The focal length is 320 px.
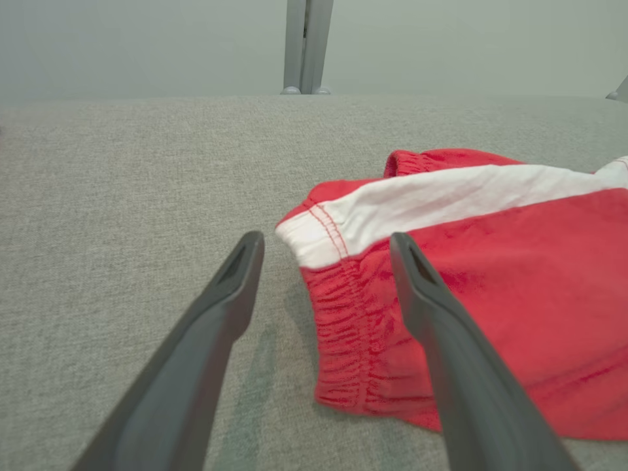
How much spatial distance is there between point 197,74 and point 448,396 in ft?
1.97

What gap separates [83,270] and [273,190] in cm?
11.1

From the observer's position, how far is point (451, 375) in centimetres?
6.6

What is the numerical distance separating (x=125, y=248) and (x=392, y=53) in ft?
2.06

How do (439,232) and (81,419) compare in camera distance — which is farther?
(439,232)

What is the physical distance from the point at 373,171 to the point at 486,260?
0.11m

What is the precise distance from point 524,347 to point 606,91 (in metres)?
1.18

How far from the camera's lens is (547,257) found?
156mm

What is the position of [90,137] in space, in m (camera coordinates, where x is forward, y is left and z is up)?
(0.225, 0.162, 0.071)

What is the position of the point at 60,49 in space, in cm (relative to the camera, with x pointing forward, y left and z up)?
(44.5, 37.4, 27.5)

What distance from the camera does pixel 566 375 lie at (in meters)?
0.13

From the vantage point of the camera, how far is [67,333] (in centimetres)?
13.3

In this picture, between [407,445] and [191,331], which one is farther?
[407,445]

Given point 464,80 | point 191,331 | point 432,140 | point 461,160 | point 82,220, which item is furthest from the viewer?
point 464,80

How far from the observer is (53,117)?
0.24 metres

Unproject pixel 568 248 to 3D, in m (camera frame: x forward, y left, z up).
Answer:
(0.167, -0.138, -0.007)

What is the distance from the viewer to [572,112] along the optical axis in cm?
37.9

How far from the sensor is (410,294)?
0.279 feet

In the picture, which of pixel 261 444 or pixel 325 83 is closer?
pixel 261 444

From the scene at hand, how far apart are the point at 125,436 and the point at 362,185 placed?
103mm

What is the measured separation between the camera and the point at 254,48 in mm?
527

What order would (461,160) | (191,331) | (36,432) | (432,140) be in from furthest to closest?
(432,140) > (461,160) > (36,432) > (191,331)

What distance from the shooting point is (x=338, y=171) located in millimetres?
226
